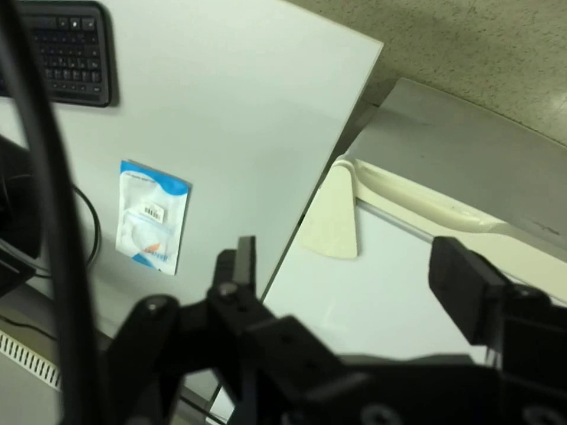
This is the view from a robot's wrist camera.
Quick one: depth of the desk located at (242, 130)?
about 67.4 centimetres

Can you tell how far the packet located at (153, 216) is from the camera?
about 79.3 centimetres

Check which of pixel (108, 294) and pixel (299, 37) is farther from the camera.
pixel (108, 294)

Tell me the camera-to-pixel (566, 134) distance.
about 119.6 centimetres

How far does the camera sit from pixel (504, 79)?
about 119.9 centimetres

